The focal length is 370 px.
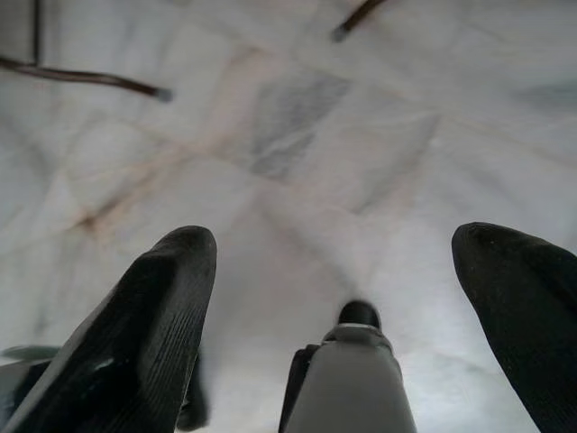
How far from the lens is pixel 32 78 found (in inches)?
34.38

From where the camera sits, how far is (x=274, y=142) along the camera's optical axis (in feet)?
2.383

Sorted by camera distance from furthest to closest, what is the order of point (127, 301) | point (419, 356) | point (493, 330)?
point (419, 356) > point (493, 330) > point (127, 301)

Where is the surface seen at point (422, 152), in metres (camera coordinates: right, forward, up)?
(0.250, 0.669, 0.108)

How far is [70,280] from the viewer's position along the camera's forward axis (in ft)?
2.438

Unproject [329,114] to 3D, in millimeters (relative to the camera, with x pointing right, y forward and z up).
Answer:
(83, 723, 192)

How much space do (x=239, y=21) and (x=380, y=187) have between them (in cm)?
52.9

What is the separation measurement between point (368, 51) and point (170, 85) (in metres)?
0.449

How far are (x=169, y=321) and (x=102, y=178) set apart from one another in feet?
2.754

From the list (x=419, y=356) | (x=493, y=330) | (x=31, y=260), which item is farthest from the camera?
(x=31, y=260)

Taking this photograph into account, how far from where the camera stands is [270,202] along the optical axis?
27.10 inches

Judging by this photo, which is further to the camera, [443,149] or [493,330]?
[443,149]

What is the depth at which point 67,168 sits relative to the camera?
0.823 m

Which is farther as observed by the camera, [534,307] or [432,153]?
[432,153]

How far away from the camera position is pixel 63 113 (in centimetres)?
84.9

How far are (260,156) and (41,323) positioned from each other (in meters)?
0.558

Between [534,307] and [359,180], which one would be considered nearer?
[534,307]

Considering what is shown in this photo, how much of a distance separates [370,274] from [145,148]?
0.552 m

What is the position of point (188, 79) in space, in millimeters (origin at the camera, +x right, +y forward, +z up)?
(-228, 827, 299)

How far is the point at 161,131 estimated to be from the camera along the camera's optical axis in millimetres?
805

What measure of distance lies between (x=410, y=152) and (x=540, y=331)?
2.108ft

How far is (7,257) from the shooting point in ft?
2.597

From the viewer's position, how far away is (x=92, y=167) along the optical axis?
2.667ft
